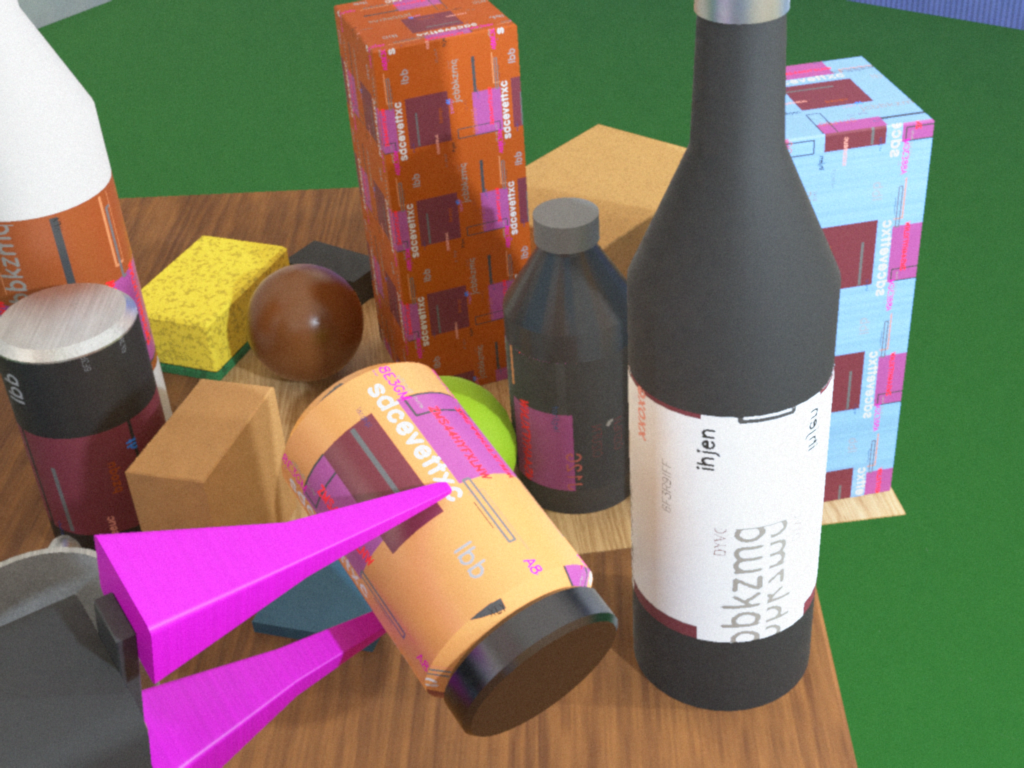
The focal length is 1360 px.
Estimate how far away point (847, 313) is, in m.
0.61
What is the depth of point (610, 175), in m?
0.87
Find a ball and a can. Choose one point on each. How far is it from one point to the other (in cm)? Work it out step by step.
Ball: pixel (304, 322), depth ≈ 74.1 cm
Can: pixel (81, 402), depth ≈ 61.2 cm
Gap across the image ≈ 9.1 cm
Depth gap = 74.1 - 61.2 = 12.9 cm
Straight-line distance = sqrt(gap across the image^2 + depth gap^2) = sqrt(9.1^2 + 12.9^2) = 15.8 cm
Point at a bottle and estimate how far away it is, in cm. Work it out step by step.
Pixel: (730, 385)
Opposite edges: (628, 355), (834, 355)
Span in the image = 834 - 628 = 206 px
Actual span ≈ 7.3 cm
Depth = focal length * actual span / span in the image = 1360 * 7.3 / 206 = 48.2 cm
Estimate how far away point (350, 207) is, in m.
0.97
